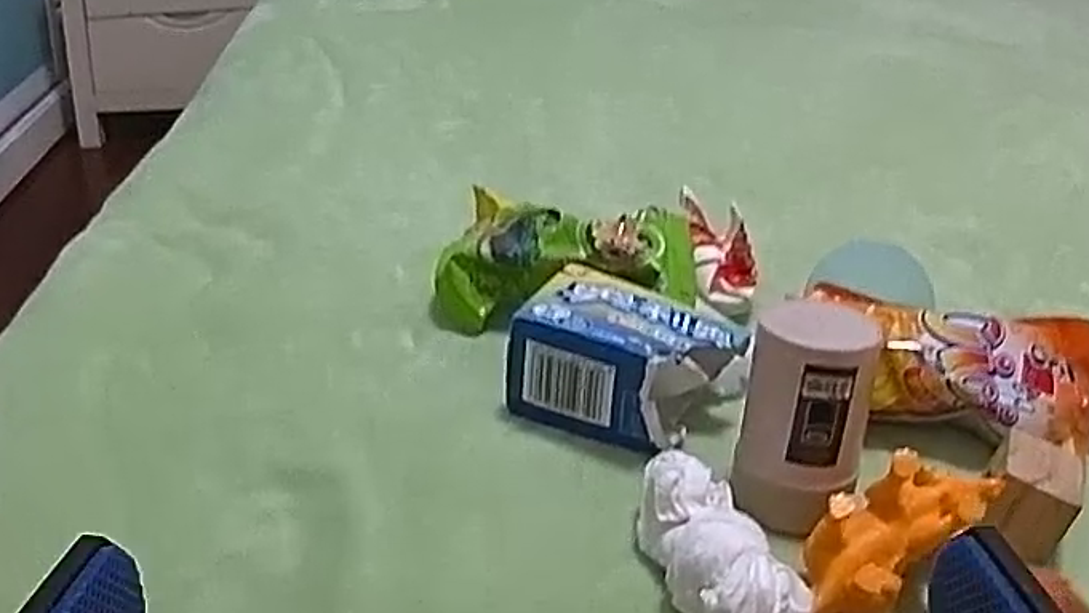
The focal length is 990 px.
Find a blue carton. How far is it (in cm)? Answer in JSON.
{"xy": [610, 359], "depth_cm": 37.2}
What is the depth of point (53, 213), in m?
1.644
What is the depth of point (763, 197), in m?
0.622
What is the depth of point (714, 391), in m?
0.428
